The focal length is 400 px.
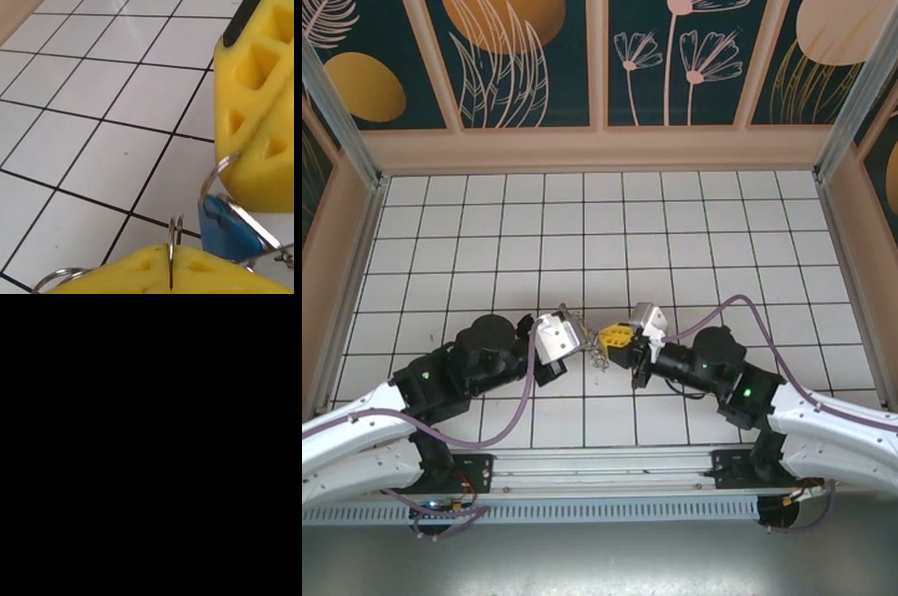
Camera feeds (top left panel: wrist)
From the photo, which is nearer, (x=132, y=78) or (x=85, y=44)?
(x=132, y=78)

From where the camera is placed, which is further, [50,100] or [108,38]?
[108,38]

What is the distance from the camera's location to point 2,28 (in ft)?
2.37

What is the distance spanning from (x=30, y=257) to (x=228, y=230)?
34.2cm

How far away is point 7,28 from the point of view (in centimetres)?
72.4

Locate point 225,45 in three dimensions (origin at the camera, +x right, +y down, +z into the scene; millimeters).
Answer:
(21, -27, 104)

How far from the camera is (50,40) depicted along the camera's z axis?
0.65 metres

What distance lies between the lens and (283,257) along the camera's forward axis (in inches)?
3.81

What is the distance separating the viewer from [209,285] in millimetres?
73

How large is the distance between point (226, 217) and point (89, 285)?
4.1cm

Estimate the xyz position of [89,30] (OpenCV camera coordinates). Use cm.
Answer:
(-9.0, -18.5, 62.7)

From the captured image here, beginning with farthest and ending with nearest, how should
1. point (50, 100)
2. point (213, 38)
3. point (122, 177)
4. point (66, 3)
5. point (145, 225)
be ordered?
point (66, 3)
point (50, 100)
point (213, 38)
point (122, 177)
point (145, 225)

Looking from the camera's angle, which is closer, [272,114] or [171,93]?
[272,114]

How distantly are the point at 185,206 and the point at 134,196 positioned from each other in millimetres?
57

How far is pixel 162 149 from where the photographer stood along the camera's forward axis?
0.43 metres

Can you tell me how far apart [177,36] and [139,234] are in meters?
0.29

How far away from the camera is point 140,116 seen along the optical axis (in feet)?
1.54

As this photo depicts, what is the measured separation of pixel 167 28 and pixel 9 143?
264 millimetres

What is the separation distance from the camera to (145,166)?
1.386ft

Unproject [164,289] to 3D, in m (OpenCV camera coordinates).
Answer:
(0.003, 0.025, 0.072)

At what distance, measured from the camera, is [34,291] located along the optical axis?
0.38m

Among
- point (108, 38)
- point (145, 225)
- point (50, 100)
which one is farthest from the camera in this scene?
point (108, 38)

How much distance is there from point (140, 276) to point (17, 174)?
0.43 metres
